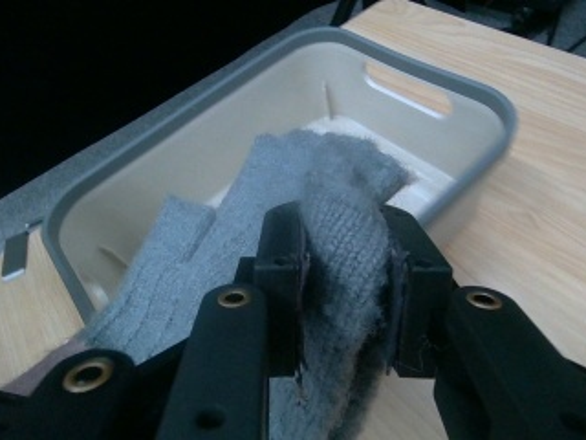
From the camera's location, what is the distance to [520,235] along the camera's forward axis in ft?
0.917

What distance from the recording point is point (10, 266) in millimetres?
358

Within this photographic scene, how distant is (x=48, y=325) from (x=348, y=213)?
315mm

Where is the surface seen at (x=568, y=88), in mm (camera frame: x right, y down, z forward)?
(245, -117, 349)

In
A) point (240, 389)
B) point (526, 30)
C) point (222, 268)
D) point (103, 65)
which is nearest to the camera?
point (240, 389)

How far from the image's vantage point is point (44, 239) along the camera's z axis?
0.817 ft

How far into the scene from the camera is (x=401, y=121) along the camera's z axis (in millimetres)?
320

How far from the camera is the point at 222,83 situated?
0.306 m

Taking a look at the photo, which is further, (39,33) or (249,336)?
(39,33)

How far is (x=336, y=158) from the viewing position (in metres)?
0.131

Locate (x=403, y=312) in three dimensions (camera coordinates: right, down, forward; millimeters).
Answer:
(22, 18, 78)

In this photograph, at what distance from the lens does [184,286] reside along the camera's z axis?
139mm

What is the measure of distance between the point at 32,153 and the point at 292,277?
4.629ft

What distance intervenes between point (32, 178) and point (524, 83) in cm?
138.2

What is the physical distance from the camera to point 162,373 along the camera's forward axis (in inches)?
2.52

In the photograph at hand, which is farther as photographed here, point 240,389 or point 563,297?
point 563,297
